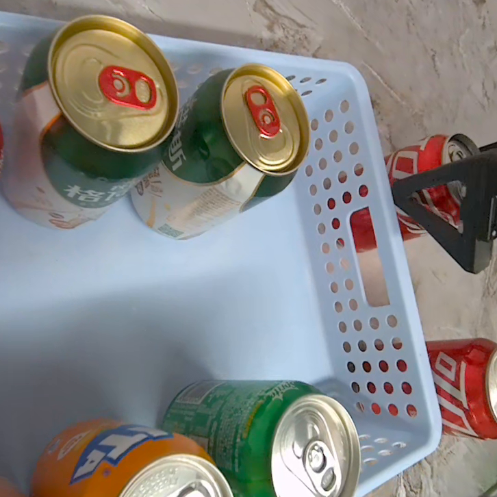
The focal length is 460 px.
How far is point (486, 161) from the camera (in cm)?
24.8
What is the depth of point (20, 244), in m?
0.259
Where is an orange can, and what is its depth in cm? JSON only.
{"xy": [133, 491], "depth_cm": 16.4}
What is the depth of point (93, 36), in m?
0.183
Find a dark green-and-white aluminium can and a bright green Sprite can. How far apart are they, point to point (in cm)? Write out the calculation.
Dark green-and-white aluminium can: at (237, 146), depth: about 20.9 cm
Bright green Sprite can: at (278, 434), depth: about 20.1 cm
Offset in the image plane: about 12.1 cm
Depth offset = 20.9 - 20.1 = 0.8 cm
Straight-line distance = sqrt(offset in the image plane^2 + depth offset^2) = sqrt(12.1^2 + 0.8^2) = 12.1 cm
